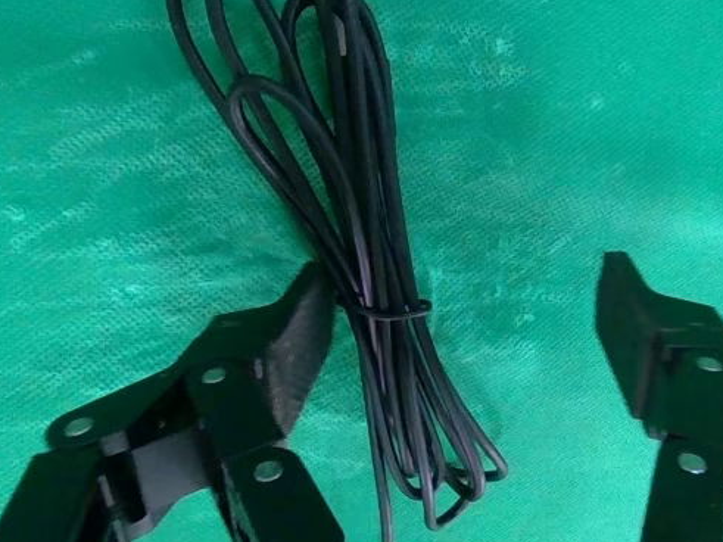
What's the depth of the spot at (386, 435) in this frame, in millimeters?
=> ~171 millimeters.
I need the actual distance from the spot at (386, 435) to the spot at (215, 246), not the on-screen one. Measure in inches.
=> ~2.6 inches.
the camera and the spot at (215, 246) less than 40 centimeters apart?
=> Yes.
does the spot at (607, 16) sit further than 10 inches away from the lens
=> No.
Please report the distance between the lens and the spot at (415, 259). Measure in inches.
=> ~6.5 inches.
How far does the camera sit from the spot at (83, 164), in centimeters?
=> ~14.4 centimeters.
